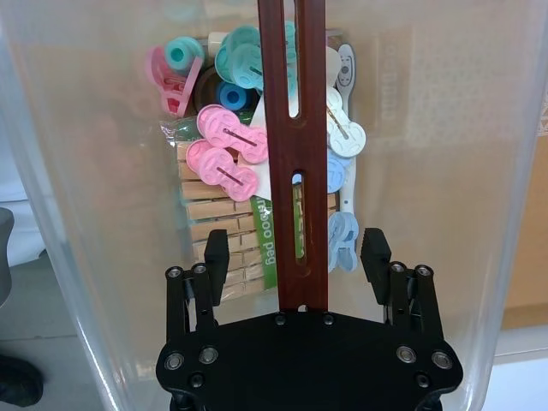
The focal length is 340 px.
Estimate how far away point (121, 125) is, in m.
0.266
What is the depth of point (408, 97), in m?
0.278
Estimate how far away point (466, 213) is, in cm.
32.2
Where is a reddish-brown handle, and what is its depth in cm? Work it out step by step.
Location: (297, 141)
Edge pixels: (269, 155), (325, 155)
Apparent size = 325 - 269 = 56 px
Actual size ≈ 2.0 cm
Depth = focal length · actual size / apparent size = 340 · 2.0 / 56 = 12.1 cm
